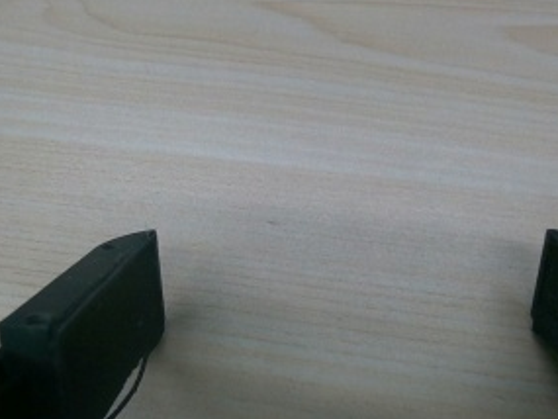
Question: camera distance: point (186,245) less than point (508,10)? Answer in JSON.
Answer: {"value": true}

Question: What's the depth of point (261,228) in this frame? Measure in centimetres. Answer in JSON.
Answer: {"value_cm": 11.3}

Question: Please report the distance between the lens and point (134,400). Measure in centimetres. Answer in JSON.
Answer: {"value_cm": 9.5}

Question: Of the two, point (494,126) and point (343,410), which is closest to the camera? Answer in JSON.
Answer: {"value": "point (343,410)"}

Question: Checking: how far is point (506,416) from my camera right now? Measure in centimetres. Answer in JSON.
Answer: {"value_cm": 8.6}

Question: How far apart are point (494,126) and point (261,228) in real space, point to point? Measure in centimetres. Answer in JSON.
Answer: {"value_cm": 7.5}

